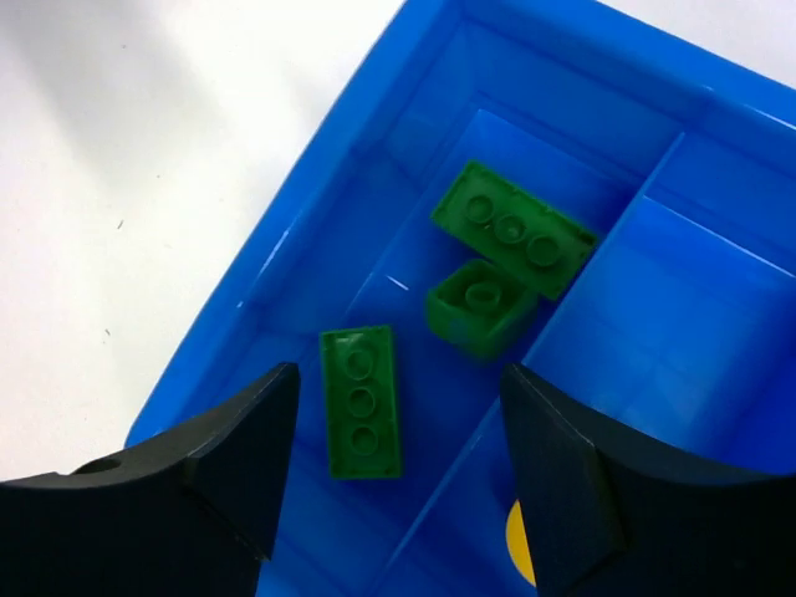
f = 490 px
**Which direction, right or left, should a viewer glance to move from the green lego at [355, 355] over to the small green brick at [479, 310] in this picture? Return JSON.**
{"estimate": "right"}

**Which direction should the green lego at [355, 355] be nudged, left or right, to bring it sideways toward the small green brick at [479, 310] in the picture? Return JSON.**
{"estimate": "right"}

